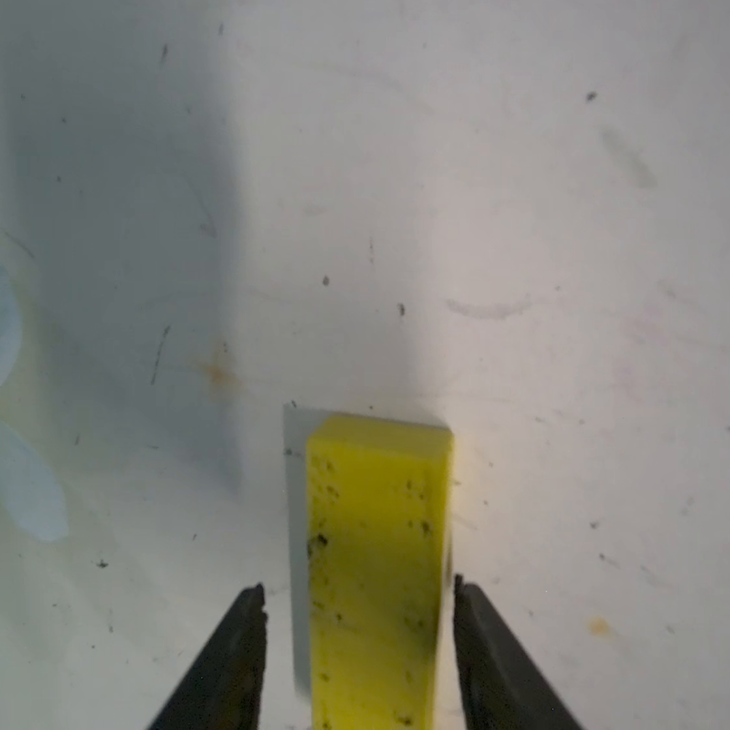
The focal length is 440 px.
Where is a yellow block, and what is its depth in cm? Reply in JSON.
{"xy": [378, 523], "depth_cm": 8.6}
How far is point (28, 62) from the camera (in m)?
0.11
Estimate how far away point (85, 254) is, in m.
0.12
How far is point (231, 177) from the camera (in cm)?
9.6
